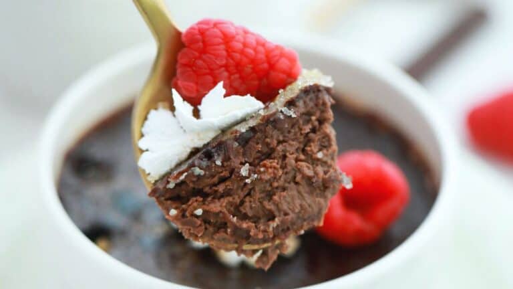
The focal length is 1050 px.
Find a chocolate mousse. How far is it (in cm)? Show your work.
Pixel: (258, 178)
Edges: (183, 234), (332, 119)
Apparent span = √((332 - 183)² + (234 - 119)²) = 188 px
Actual span ≈ 3.5 cm
Depth = focal length · actual span / apparent span = 1050 · 3.5 / 188 = 19.5 cm
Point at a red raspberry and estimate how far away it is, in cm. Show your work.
Pixel: (231, 63)
Edges: (179, 57), (300, 68)
Apparent span = √((300 - 179)² + (68 - 57)²) = 121 px
Actual span ≈ 2.3 cm
Depth = focal length · actual span / apparent span = 1050 · 2.3 / 121 = 20.0 cm
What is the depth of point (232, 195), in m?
0.195
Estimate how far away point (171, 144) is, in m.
0.197
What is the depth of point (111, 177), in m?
0.249
